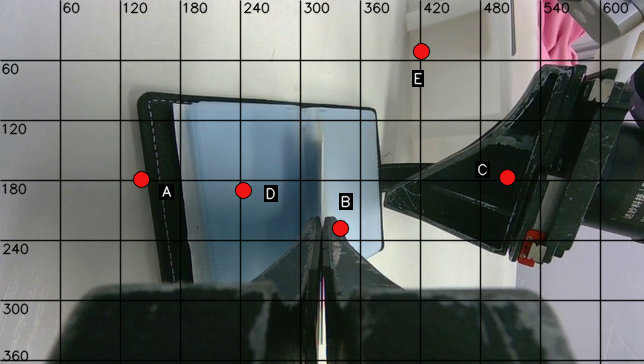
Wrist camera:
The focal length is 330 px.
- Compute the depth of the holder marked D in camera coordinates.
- 0.140 m
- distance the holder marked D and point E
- 0.207 m
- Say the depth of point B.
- 0.126 m
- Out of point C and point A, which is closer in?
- point A
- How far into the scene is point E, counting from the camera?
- 0.271 m
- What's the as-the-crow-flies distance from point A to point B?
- 0.077 m
